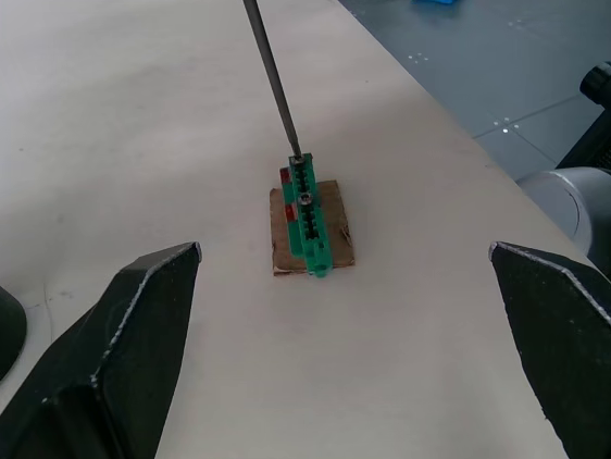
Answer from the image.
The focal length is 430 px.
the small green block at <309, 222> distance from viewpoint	0.14 m
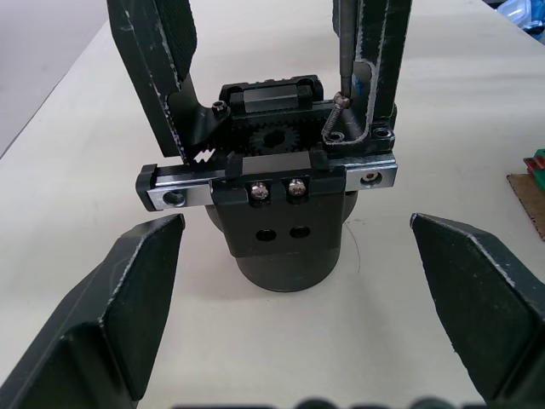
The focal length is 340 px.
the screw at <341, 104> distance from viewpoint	0.10 m
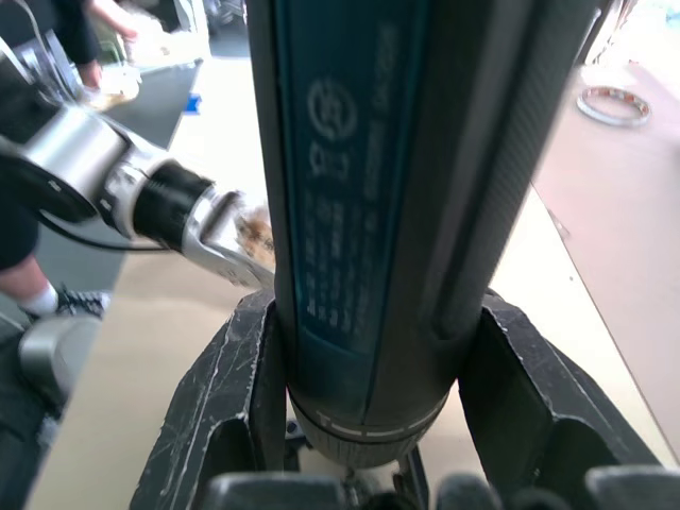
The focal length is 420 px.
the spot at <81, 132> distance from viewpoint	0.26 m
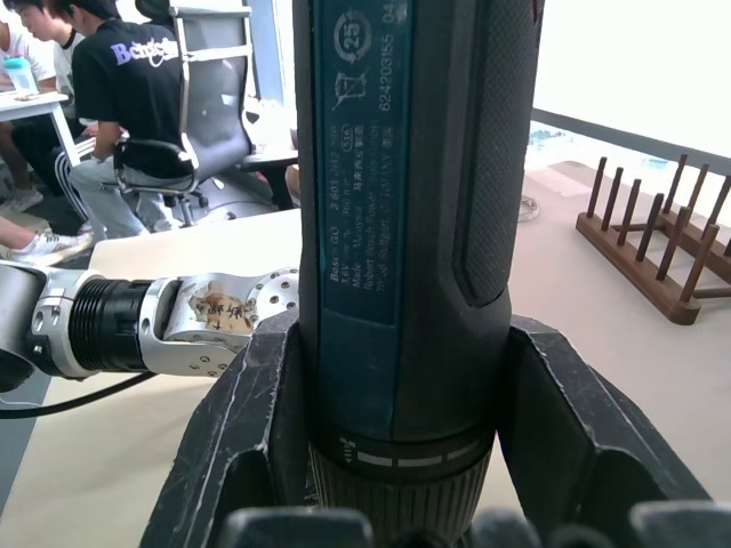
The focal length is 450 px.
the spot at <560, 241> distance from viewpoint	0.57 m
